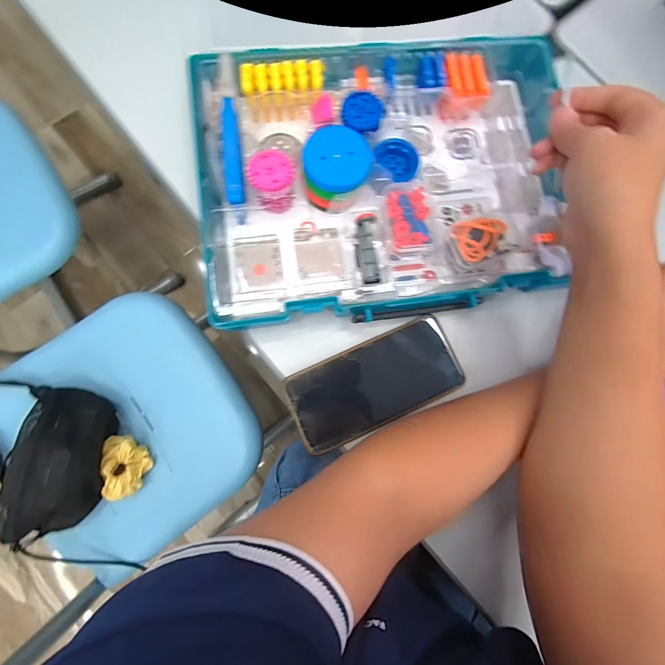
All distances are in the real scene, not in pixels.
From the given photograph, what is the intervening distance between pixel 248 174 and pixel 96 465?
1.589 ft

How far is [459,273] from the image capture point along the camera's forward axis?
31.0 centimetres

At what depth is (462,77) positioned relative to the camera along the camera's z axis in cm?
30.0

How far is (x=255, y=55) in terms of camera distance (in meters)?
0.288

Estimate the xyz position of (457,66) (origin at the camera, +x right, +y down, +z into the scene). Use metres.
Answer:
(0.121, -0.258, 0.301)

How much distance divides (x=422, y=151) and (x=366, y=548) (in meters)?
0.357

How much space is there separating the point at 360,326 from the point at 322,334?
0.039 meters

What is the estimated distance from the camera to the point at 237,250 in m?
0.304

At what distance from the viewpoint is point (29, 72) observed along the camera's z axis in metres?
0.934

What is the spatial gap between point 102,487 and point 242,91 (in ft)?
1.874

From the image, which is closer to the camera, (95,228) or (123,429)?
(123,429)

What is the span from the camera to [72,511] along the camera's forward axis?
1.503 feet

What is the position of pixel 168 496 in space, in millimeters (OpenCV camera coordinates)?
(-272, 271, 534)

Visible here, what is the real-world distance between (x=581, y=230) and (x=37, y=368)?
73.3cm

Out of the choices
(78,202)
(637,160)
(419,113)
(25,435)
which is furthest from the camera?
(78,202)

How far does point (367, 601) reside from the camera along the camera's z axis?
0.653ft

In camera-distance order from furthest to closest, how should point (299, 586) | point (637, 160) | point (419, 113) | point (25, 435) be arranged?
point (25, 435)
point (419, 113)
point (637, 160)
point (299, 586)

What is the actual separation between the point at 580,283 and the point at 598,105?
136mm

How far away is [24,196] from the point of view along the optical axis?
22.41 inches

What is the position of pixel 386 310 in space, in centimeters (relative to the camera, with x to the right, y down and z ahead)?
(4.8, -2.0, 28.4)

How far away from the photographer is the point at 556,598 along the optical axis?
0.208m

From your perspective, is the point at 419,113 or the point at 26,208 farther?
the point at 26,208

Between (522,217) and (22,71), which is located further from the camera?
(22,71)
